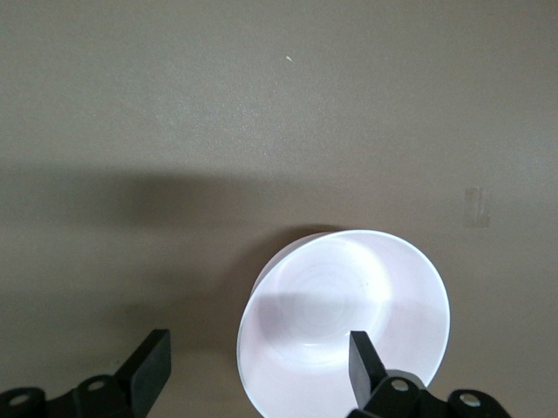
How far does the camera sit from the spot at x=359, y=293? 0.223 metres
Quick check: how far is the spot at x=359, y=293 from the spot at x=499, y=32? 0.191 metres
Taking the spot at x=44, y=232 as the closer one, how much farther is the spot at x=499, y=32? 0.034 metres
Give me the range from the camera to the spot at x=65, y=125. 0.174 metres
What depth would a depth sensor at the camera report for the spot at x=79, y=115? 0.175 metres
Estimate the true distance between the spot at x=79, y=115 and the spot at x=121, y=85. 0.027 metres
